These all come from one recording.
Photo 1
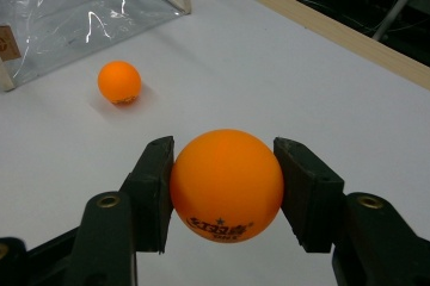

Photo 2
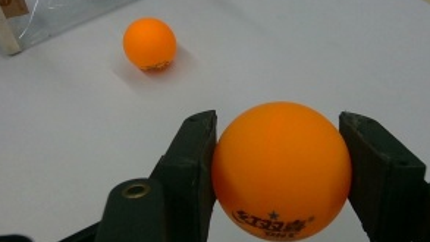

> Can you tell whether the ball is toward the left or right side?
left
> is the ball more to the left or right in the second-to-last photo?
left
